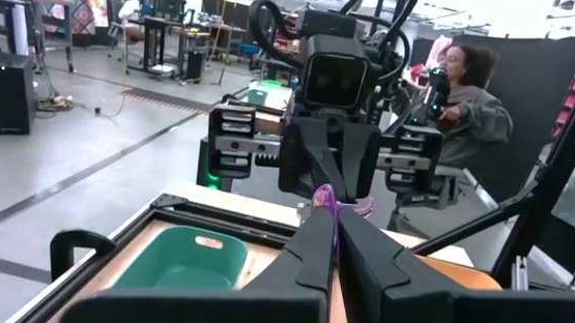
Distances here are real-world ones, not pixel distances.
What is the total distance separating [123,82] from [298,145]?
5677 millimetres

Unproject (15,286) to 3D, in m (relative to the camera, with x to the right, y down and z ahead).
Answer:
(-1.217, 0.559, 1.549)

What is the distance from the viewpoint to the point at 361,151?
240 mm

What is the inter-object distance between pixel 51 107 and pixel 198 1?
2916mm

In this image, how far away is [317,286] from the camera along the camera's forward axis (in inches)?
2.31

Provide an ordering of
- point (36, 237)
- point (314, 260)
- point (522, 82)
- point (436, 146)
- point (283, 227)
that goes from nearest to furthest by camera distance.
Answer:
point (314, 260), point (436, 146), point (283, 227), point (36, 237), point (522, 82)

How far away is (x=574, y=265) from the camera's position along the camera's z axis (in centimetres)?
216.9

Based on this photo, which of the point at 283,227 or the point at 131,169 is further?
the point at 131,169

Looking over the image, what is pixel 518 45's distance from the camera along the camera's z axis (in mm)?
3315

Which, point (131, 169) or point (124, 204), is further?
point (131, 169)

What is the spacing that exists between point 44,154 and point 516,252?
10.622 ft

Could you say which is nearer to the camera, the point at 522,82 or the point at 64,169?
the point at 64,169

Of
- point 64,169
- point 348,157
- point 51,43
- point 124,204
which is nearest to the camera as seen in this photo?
point 348,157

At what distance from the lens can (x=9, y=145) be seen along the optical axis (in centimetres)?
282.5

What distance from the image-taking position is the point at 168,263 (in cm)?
56.6

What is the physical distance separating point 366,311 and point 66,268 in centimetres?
64.5

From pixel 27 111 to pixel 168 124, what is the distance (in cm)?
129.0

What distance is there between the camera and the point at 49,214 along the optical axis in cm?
208.8

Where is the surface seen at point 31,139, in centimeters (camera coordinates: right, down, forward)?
(-220.3, -19.1, 299.5)

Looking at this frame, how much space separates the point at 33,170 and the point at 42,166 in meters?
0.09

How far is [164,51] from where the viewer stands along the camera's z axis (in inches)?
223.79

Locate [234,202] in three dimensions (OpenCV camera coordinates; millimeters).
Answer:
(-127, 100, 826)

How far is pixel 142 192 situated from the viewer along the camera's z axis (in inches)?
99.61
